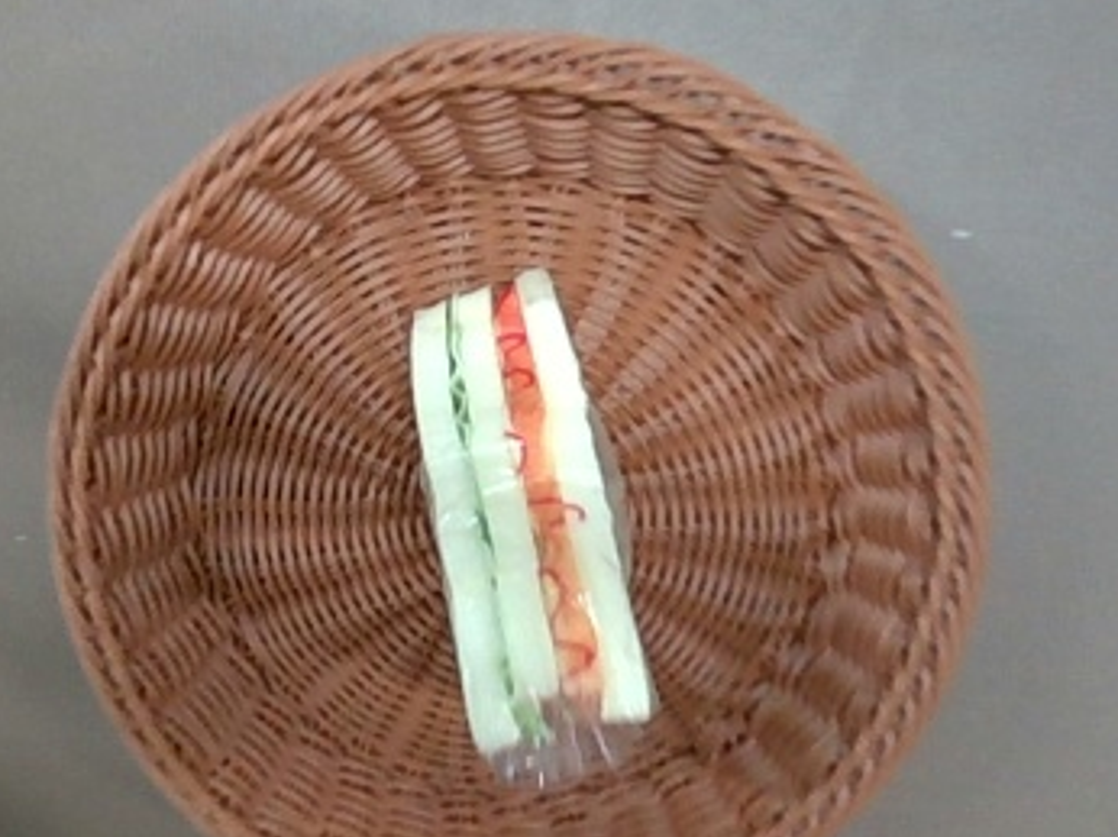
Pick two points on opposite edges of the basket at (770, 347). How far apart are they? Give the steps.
True size ≈ 29.0 cm
Edges: (53, 491), (983, 491)
Size in the image = 983 - 53 = 930 px
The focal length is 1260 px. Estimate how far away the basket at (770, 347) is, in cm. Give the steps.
Distance = focal length × true size / size in the image = 1260 × 29.0 / 930 = 39.3 cm
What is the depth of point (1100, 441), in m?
0.43
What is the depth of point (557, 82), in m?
0.35
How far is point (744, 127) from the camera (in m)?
0.35
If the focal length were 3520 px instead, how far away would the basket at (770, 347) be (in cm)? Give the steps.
Distance = focal length × true size / size in the image = 3520 × 29.0 / 930 = 109.8 cm
